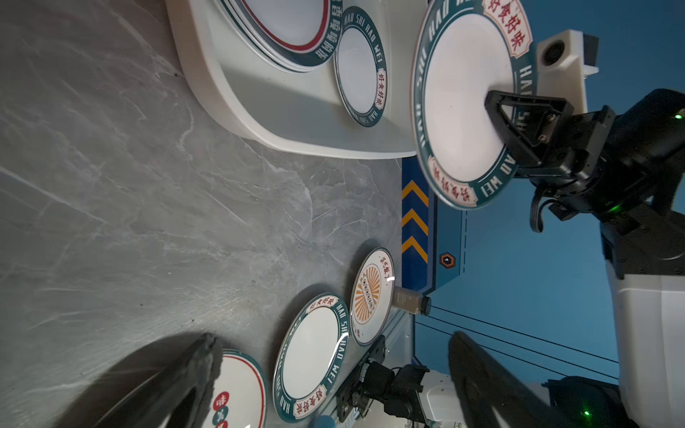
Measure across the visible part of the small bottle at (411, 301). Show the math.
True size ≈ 9.0 cm
Edges: (393, 295), (430, 308)
Size in pixels = √((430 − 393)² + (308 − 295)²) = 39 px
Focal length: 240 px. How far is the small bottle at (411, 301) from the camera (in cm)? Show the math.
Depth = focal length × true size / size in pixels = 240 × 9.0 / 39 = 55.4 cm
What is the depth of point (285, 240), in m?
0.340
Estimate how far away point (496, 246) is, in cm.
62.8
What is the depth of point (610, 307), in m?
0.518
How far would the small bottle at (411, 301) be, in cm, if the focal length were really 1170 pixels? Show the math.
Depth = focal length × true size / size in pixels = 1170 × 9.0 / 39 = 270.0 cm
